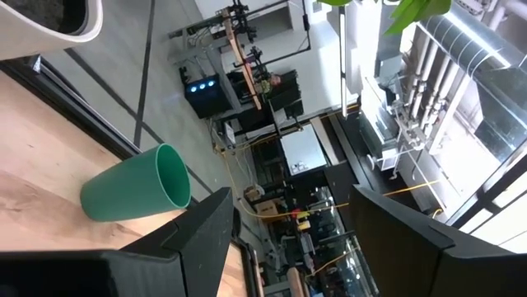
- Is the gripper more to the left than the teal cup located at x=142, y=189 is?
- No
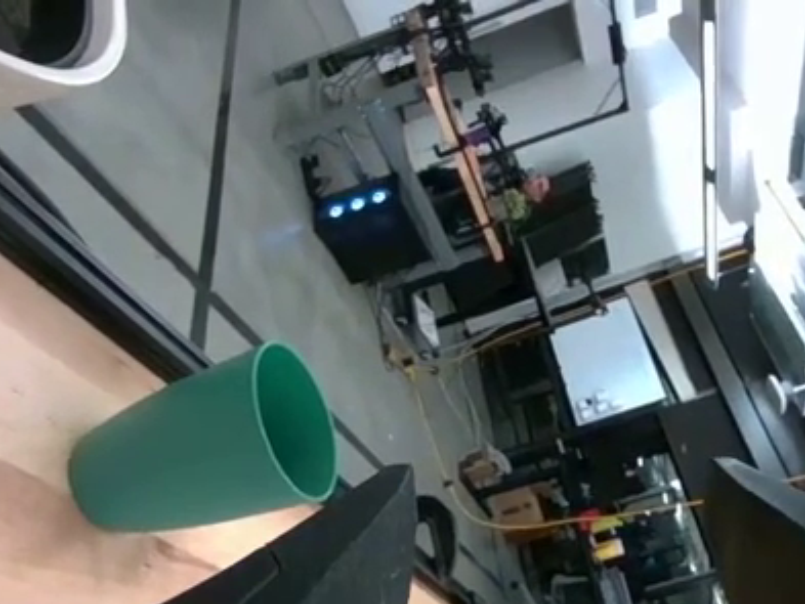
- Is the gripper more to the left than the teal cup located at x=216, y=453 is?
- No
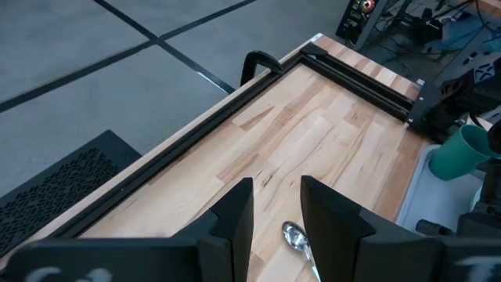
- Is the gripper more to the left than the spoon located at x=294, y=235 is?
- Yes
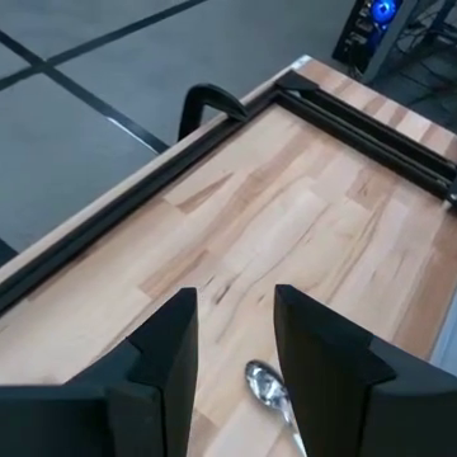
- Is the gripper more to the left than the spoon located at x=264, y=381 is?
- Yes
